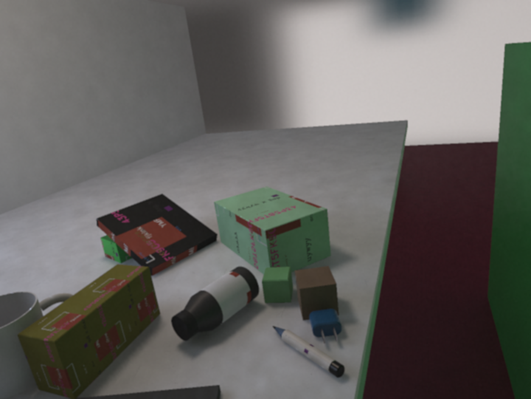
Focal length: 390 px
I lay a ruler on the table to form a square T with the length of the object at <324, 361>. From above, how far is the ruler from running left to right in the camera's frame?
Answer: 36°.
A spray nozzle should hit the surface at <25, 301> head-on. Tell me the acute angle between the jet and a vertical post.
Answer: 89°.
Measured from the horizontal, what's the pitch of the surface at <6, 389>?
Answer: 80°.
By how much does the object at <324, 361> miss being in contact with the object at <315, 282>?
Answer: 0.030 metres.
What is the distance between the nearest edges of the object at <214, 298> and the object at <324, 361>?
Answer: 0.049 metres.
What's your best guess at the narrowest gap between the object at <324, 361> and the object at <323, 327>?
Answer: 0.012 metres.
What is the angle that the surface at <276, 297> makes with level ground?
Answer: 90°.
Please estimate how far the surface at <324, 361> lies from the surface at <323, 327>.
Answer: 0.047 metres.
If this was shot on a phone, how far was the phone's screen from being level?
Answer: 72°.
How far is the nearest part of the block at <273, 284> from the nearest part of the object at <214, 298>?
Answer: 0.005 metres.
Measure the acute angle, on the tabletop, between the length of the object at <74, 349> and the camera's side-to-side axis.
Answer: 69°.
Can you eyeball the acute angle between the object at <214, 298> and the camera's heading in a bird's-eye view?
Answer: 42°.
